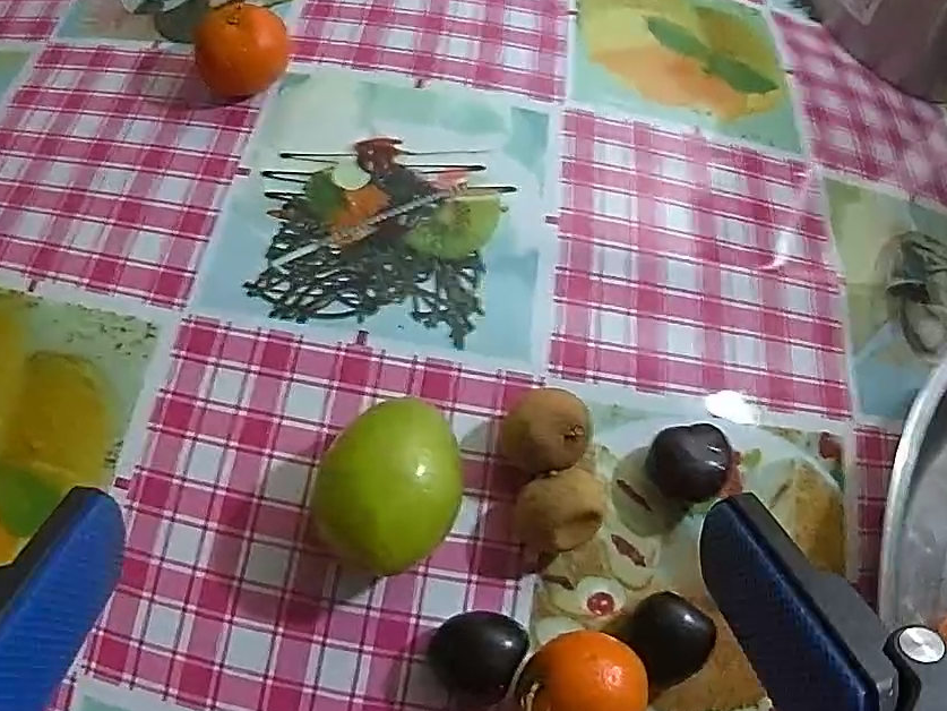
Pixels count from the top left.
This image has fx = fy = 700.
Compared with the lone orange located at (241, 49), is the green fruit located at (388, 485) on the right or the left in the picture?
right
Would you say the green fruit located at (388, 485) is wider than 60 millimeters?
No.
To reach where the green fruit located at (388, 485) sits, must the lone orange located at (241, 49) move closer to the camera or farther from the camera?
closer
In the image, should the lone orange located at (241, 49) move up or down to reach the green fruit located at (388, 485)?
down
